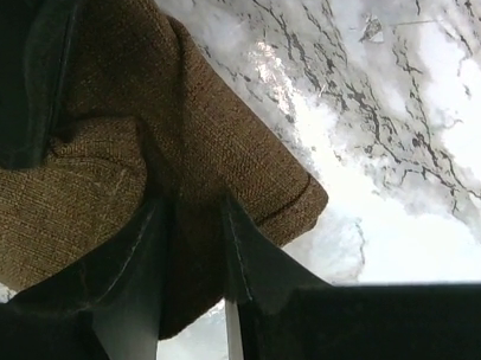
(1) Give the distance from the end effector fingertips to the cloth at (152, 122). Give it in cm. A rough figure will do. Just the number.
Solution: 3
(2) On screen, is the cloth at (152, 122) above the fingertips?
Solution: yes
